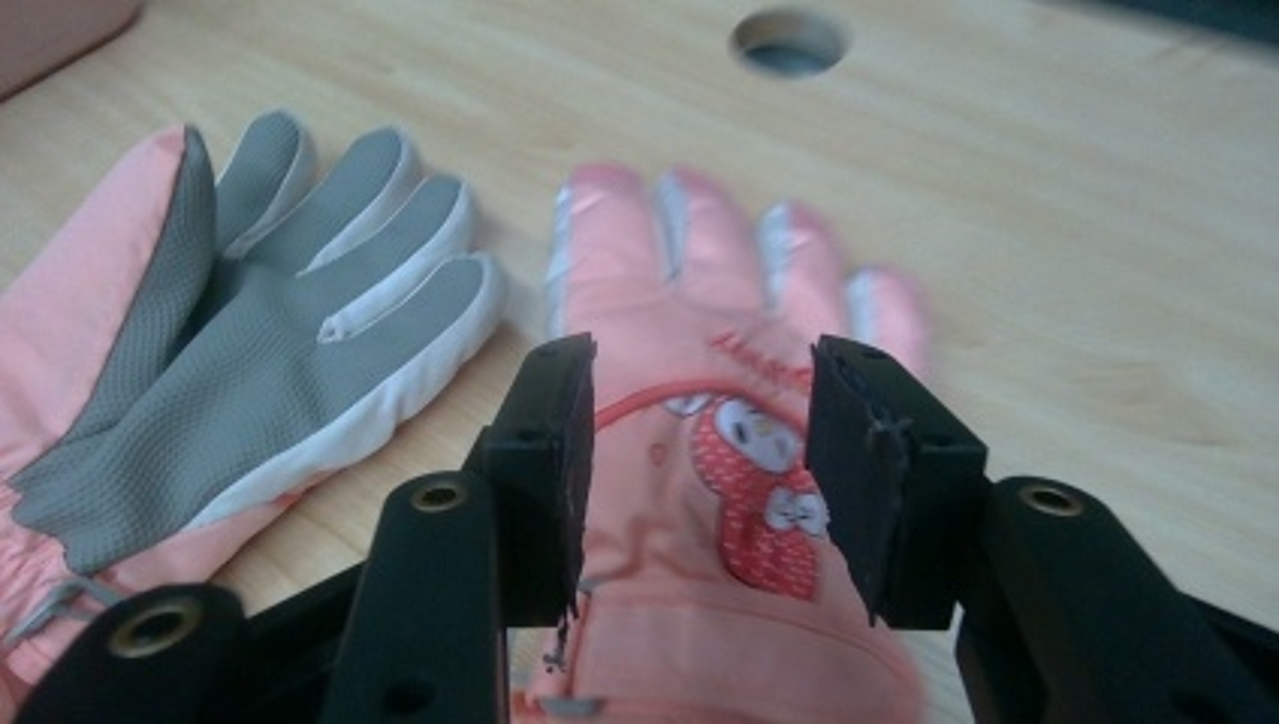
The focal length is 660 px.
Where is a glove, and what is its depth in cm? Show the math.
Location: (245, 315)
Opposite edges: (73, 221), (287, 502)
Span in the image = √((287 - 73)² + (502 - 221)²) = 353 px
Physical span ≈ 9.2 cm
Depth = focal length · physical span / span in the image = 660 · 9.2 / 353 = 17.2 cm
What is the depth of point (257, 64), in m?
0.29
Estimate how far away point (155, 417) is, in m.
0.16
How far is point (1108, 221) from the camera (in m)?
0.22
